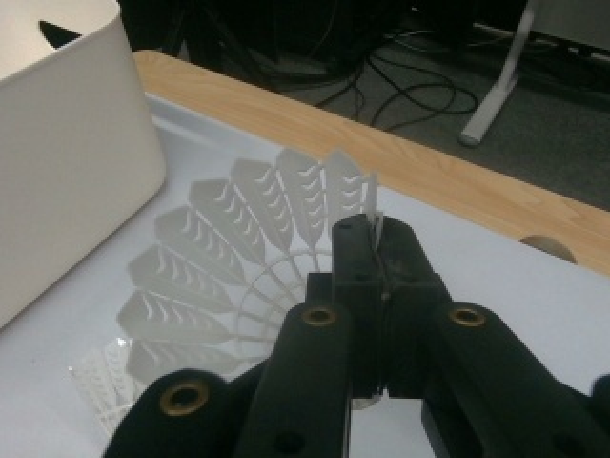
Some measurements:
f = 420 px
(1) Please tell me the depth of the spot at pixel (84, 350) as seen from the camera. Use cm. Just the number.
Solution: 27.6
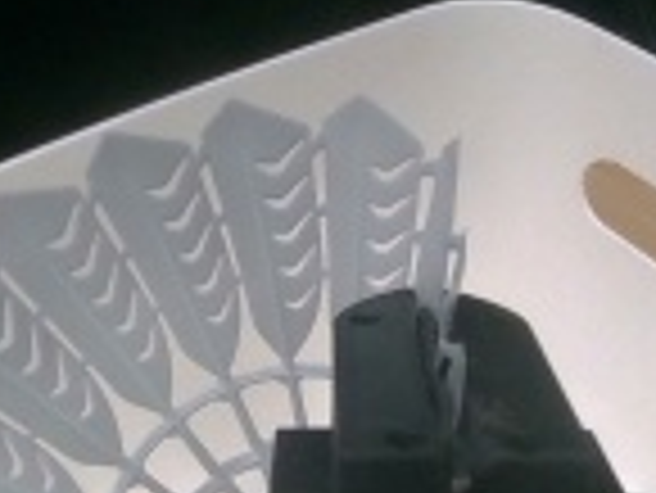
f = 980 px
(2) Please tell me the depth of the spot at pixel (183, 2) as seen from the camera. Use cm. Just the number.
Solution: 124.3
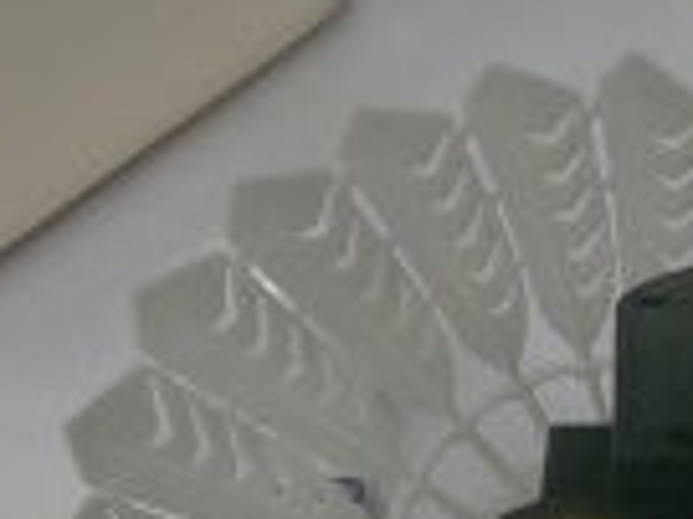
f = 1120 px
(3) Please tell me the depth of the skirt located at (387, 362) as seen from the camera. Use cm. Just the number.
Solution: 17.4
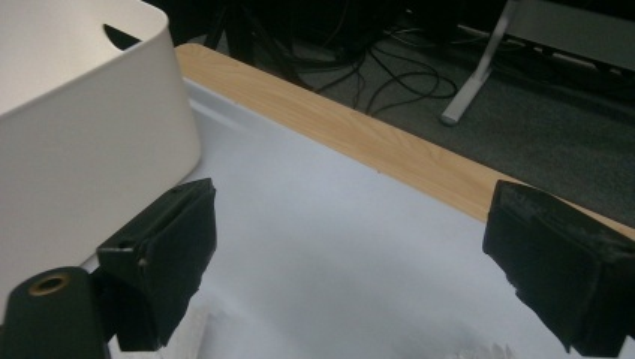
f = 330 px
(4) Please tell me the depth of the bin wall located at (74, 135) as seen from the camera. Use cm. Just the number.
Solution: 20.2
